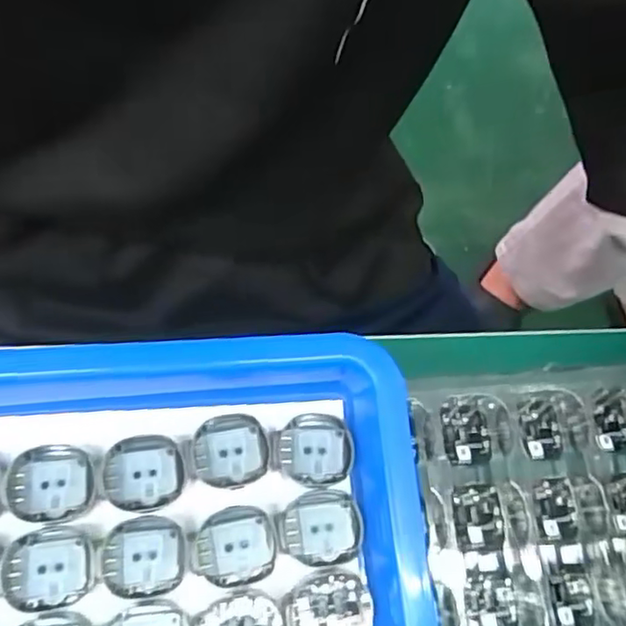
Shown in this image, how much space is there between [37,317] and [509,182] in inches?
41.44

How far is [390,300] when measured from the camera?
1.441ft

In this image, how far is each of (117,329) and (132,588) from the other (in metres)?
0.197

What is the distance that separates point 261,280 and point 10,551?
219 millimetres

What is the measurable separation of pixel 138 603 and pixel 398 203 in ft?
1.050

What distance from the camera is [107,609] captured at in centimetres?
19.9

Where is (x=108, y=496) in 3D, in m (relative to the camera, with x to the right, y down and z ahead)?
(-0.067, 0.060, 0.209)

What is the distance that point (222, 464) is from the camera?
0.218 meters

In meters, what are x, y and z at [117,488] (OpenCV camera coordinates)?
(-0.065, 0.058, 0.210)

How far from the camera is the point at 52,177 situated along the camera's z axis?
11.36 inches

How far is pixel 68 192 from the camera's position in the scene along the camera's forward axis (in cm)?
29.8

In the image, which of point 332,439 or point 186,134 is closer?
point 332,439

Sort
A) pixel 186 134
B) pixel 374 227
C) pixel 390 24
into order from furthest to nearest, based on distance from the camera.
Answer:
pixel 374 227, pixel 186 134, pixel 390 24

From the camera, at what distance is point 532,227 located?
0.828 meters

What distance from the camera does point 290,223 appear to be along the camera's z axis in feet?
1.135

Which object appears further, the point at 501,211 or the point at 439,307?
the point at 501,211

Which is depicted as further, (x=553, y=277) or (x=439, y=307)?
(x=553, y=277)

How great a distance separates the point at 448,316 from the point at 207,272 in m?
0.189

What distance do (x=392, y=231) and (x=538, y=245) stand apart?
0.463 meters

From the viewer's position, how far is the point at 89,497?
0.683 feet

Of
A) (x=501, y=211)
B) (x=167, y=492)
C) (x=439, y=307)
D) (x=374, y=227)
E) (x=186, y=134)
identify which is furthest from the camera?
(x=501, y=211)

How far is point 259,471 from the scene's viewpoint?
0.218 meters

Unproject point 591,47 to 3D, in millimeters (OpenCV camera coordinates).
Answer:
(119, -113, 272)
